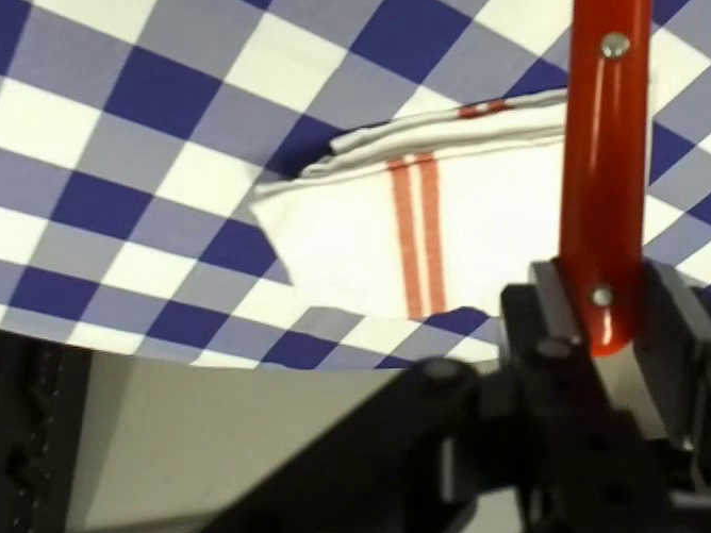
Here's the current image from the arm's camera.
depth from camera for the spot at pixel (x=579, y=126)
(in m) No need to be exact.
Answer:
0.15 meters.
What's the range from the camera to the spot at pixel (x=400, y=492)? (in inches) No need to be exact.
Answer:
4 inches.
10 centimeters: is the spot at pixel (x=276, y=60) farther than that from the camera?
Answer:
Yes.
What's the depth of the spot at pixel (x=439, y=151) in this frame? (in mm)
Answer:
367 millimeters.
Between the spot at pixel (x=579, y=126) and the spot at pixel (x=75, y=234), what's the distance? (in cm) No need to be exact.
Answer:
34 centimeters.
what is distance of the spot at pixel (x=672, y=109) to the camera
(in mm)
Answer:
376 millimeters.
